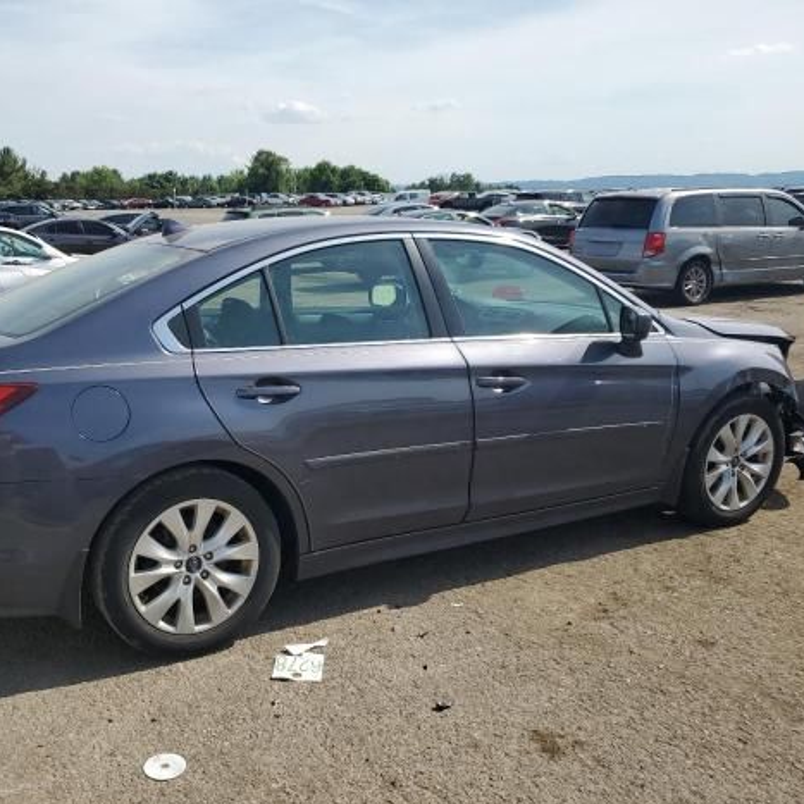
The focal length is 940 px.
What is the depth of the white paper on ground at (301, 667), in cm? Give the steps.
Endpoints: (273, 664), (324, 668)
Physical size ≈ 19.2 cm
Size in pixels = √((324 - 273)² + (668 - 664)²) = 51 px
Distance from the camera = focal length · physical size / size in pixels = 940 · 19.2 / 51 = 353.9 cm
